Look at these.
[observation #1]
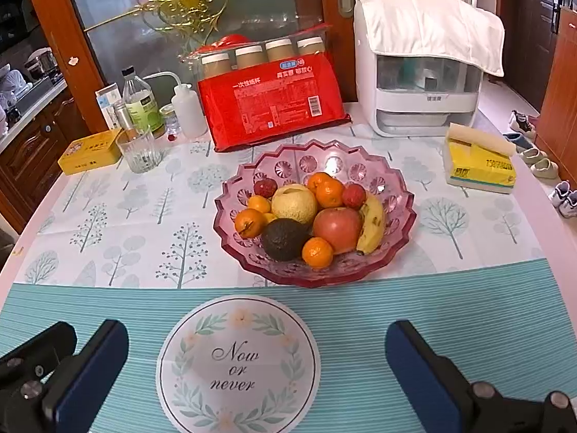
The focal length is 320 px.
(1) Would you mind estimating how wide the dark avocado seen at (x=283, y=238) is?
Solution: 2.2 in
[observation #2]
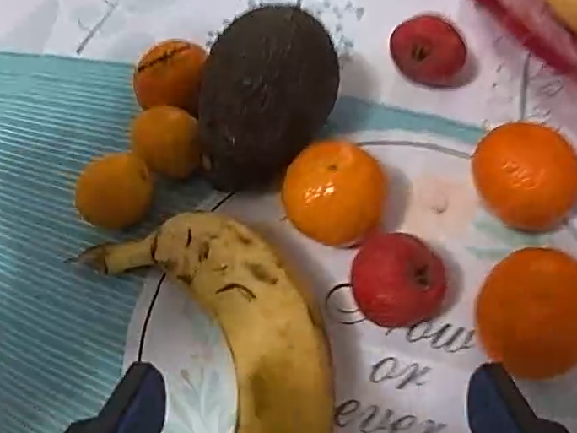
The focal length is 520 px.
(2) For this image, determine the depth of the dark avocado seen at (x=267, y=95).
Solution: 7.5 in
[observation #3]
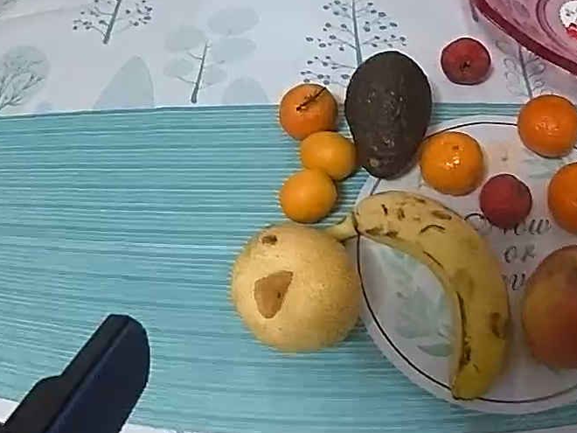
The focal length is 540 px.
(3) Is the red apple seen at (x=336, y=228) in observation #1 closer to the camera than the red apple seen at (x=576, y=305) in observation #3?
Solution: no
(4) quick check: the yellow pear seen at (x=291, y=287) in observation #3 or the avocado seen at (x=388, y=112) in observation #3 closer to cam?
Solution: the yellow pear
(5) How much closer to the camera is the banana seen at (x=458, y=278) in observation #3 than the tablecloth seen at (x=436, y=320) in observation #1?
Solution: 1.9 in
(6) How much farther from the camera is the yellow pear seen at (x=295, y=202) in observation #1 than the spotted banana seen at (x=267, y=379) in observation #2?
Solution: 10.8 in
